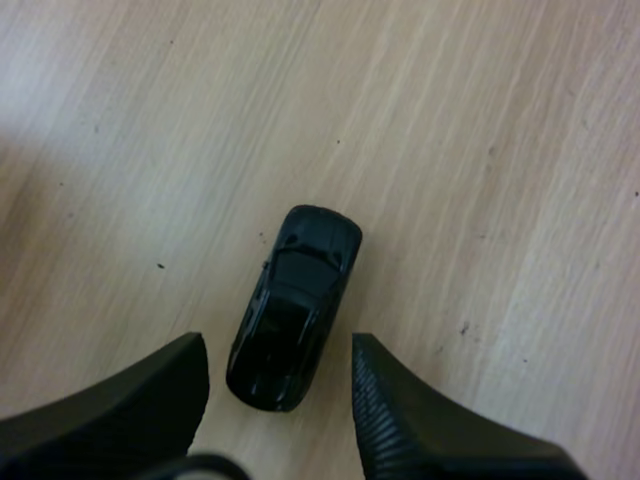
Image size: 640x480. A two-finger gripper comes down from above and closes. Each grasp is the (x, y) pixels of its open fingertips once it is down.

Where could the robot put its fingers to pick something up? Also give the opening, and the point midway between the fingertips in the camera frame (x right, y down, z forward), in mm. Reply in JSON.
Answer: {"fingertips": [[231, 278], [366, 331]], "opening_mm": 51, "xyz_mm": [-9, 21, 135]}

